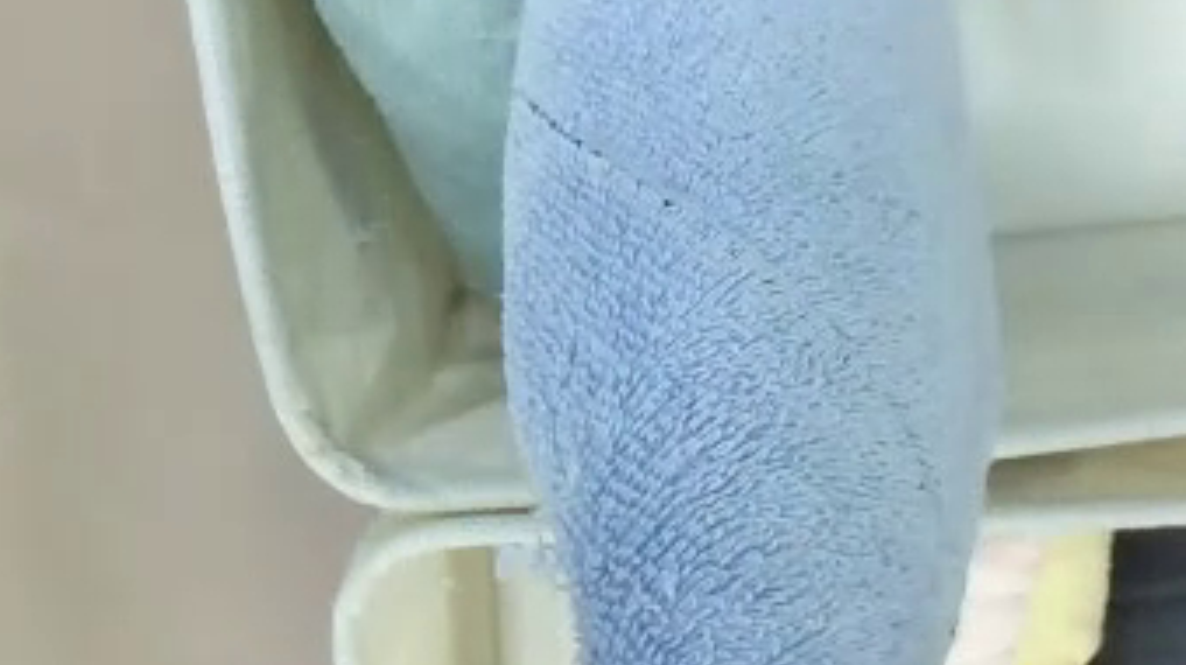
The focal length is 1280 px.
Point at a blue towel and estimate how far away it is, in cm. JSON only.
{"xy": [746, 306], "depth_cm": 11.9}
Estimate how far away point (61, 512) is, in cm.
42.2
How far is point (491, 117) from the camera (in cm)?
29.1
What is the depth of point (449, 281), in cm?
35.6
